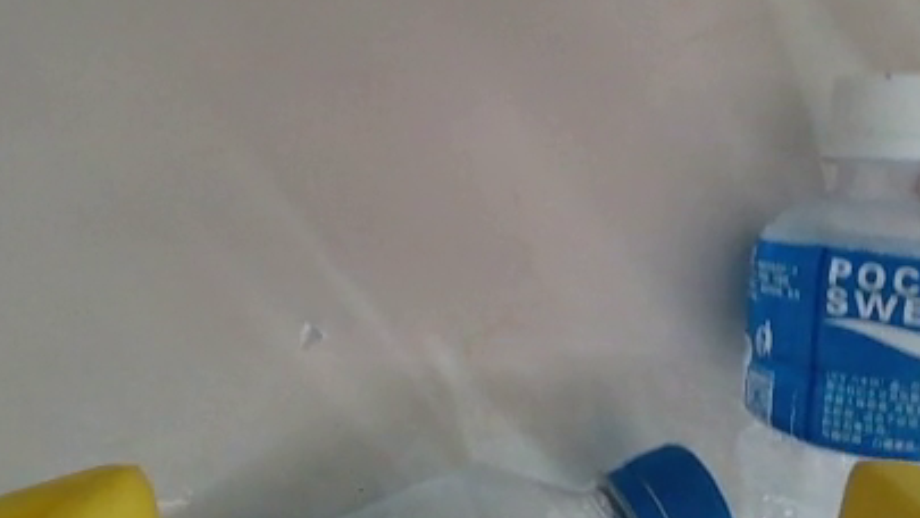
Q1. Which way should the blue cap located at (675, 507) slide to get farther from the centre of the photo, right or left?
A1. right

Q2. Counting everything to the gripper's right as seen by the camera, is the blue cap located at (675, 507) one of the things counted?
A2. yes

